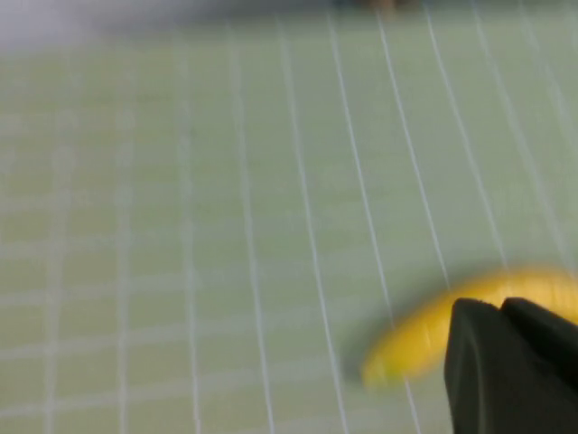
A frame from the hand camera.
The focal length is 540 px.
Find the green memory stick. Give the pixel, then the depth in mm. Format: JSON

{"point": null, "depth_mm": null}

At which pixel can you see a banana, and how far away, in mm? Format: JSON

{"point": [426, 337], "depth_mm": 368}

